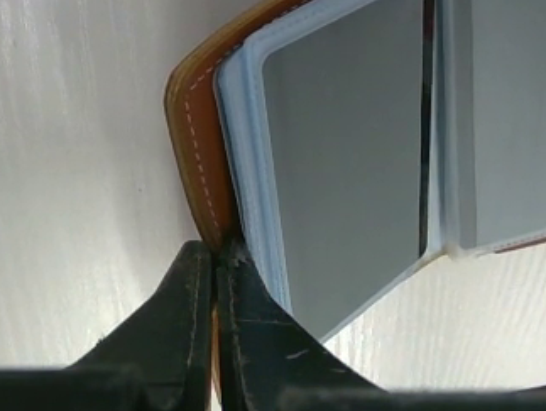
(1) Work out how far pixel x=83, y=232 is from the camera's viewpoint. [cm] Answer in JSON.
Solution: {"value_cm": 17.3}
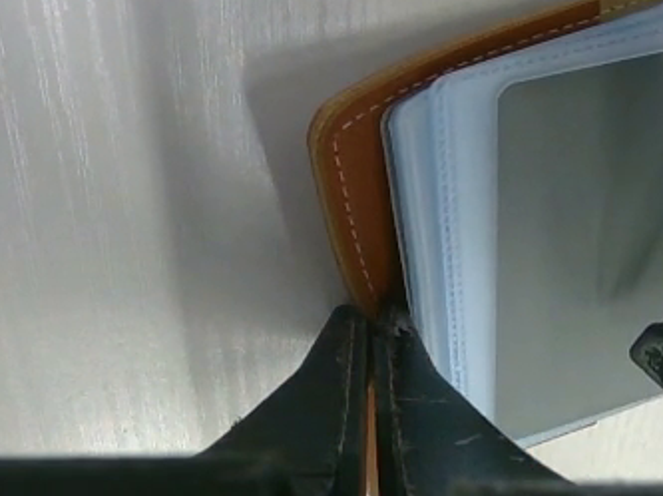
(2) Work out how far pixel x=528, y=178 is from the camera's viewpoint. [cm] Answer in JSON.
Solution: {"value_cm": 13.5}
